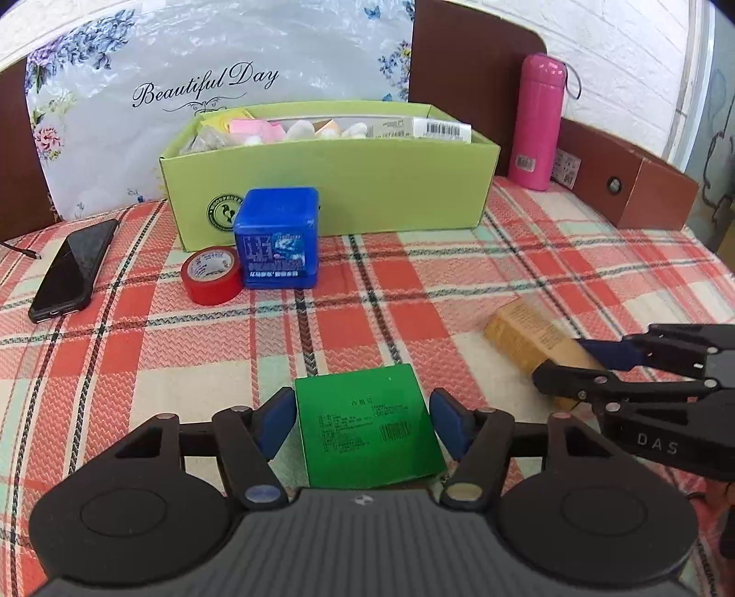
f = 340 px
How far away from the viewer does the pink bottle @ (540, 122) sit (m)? 0.359 meters
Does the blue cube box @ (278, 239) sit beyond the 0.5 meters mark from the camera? no
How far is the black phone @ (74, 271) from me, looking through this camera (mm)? 231 millimeters
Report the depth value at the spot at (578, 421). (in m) 0.085 meters
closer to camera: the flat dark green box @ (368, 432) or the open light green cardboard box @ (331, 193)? the flat dark green box
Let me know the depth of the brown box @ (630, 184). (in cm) 32.6 centimeters
